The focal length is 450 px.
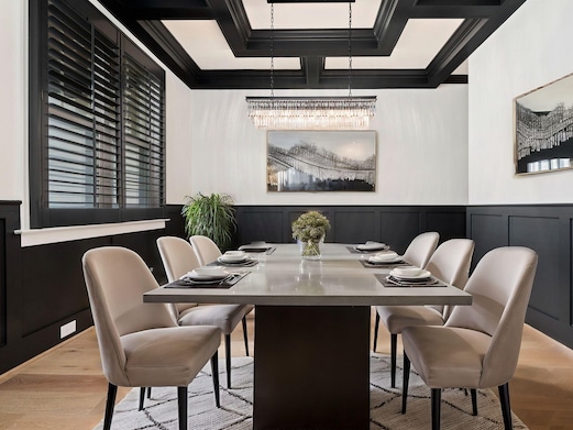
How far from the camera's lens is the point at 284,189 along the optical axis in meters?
6.46

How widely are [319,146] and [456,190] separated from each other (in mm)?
2101

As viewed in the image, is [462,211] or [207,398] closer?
[207,398]

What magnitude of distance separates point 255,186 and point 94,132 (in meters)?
3.06

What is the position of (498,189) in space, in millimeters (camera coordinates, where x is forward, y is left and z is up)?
(4386, -2148, 256)

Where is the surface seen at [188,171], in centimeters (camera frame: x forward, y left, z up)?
(645, 139, 63)

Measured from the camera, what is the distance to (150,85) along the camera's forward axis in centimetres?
494

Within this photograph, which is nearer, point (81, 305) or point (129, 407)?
point (129, 407)

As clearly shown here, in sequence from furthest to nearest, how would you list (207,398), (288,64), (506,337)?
(288,64) → (207,398) → (506,337)

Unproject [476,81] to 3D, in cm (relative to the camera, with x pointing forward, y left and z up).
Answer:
(491, -216, 151)

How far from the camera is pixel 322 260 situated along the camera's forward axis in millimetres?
2766

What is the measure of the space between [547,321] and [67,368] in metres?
3.56

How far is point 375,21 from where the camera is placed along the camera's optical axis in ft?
14.7

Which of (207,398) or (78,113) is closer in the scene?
(207,398)

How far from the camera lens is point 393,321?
2523mm

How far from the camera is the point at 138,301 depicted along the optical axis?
224 cm

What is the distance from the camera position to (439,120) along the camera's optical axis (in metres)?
6.33

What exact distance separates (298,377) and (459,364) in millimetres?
740

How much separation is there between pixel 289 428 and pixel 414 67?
5.23 meters

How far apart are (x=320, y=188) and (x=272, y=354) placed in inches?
176

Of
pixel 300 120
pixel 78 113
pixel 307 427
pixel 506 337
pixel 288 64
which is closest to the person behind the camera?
pixel 506 337

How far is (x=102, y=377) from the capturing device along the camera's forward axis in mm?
2849

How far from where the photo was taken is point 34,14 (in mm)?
2940
